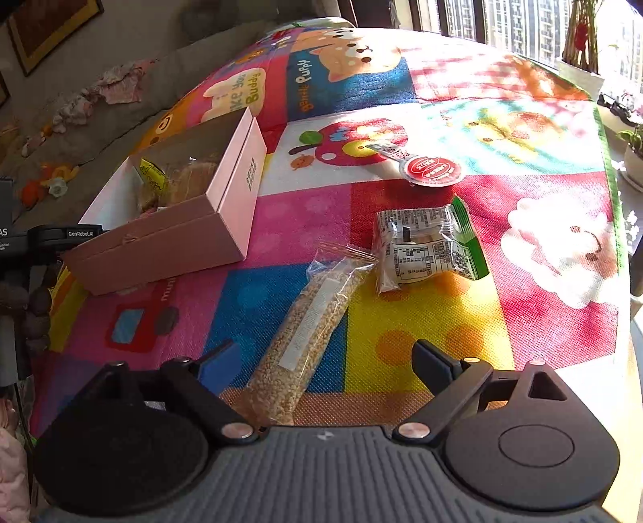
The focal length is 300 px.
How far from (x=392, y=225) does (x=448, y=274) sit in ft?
0.168

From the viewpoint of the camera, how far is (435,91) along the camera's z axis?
1.211 ft

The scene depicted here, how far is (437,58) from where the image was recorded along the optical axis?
1.238 ft

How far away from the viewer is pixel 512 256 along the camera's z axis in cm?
18.6

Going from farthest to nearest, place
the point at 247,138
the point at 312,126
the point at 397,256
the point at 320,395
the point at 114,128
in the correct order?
the point at 114,128 > the point at 312,126 > the point at 247,138 > the point at 397,256 > the point at 320,395

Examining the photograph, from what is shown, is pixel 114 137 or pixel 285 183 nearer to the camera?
pixel 285 183

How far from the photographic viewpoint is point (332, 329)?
0.548 ft

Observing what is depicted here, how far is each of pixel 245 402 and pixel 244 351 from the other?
1.67 inches

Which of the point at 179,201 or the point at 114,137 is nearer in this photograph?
the point at 179,201

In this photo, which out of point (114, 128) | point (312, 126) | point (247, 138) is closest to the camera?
point (247, 138)

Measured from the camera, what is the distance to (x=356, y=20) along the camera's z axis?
3.068 ft

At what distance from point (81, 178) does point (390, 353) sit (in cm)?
151.1

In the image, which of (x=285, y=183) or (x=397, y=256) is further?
(x=285, y=183)

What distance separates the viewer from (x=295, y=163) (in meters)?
0.326

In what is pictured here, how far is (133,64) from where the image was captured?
3.215 ft

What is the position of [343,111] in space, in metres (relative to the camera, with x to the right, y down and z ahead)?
(0.027, -0.237, 0.398)

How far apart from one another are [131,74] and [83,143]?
0.471 metres

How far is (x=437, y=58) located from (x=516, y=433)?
52.7cm

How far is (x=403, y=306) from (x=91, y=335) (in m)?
0.290

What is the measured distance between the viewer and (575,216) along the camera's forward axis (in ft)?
0.624

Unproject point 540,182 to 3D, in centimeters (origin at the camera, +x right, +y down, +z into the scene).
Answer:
(20.7, -8.6, 22.6)

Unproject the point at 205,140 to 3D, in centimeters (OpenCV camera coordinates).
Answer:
(-15.6, -17.0, 34.0)

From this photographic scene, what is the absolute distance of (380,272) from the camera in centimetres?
19.2
